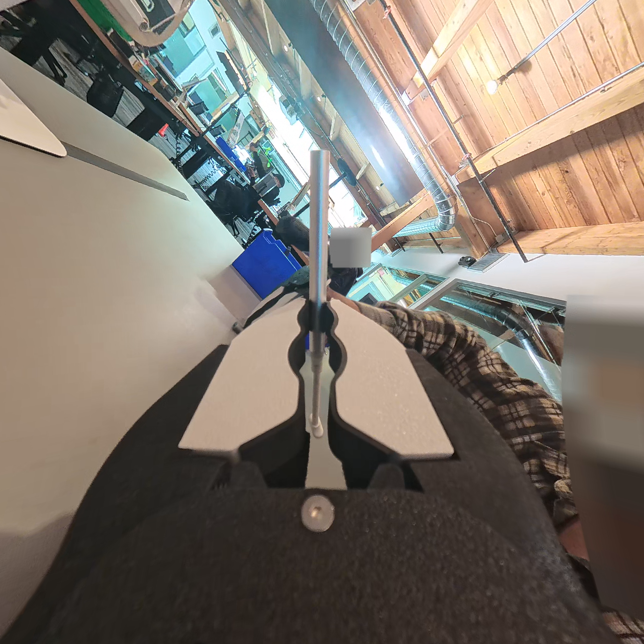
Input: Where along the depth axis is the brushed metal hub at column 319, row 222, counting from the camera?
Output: 11.0 centimeters
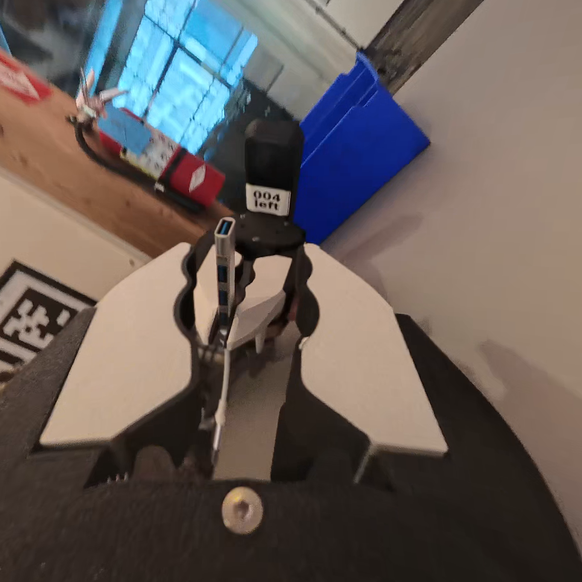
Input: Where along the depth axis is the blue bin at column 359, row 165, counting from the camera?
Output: 43.3 centimeters
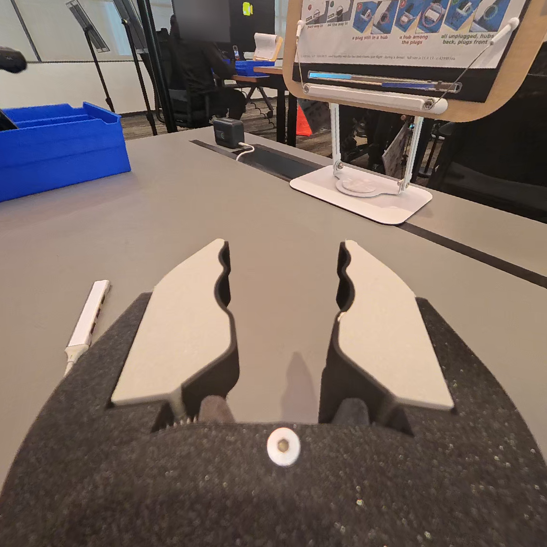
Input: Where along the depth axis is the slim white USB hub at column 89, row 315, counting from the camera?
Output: 26.1 centimeters
